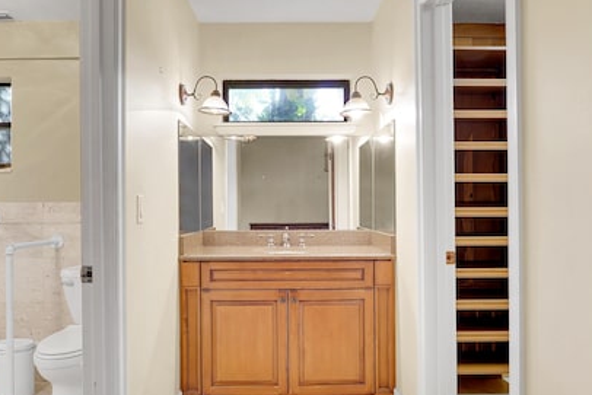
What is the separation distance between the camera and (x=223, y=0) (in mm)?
2956

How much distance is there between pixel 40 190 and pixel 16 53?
3.10 ft

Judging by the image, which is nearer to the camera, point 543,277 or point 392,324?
point 543,277

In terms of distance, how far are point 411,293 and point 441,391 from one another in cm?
47

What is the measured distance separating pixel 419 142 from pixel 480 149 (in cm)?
117

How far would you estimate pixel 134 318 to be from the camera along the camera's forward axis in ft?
6.19

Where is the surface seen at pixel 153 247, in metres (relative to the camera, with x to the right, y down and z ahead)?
(-0.67, 0.23, 2.18)

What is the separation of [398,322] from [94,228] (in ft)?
5.73

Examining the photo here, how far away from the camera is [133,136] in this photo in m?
1.88

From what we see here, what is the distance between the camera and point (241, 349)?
2.68 metres

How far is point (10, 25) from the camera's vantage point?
314 cm

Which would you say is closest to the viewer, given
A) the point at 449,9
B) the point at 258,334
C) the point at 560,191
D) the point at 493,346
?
the point at 560,191

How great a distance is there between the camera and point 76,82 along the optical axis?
3114 millimetres

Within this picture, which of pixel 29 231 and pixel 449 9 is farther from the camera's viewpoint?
pixel 29 231

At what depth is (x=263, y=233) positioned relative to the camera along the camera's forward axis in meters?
3.29

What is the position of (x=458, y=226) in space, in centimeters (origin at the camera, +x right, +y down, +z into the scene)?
(112, 20, 324)

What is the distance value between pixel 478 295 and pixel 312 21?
2201 mm

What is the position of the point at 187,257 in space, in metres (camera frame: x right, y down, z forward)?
(-0.63, 0.34, 2.67)

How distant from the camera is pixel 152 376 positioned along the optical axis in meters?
2.11

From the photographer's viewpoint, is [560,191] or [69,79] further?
[69,79]

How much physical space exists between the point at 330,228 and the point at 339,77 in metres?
1.07

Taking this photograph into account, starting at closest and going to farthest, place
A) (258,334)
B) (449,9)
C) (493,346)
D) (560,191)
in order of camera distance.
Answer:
1. (560,191)
2. (449,9)
3. (258,334)
4. (493,346)

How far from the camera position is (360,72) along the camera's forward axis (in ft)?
11.0
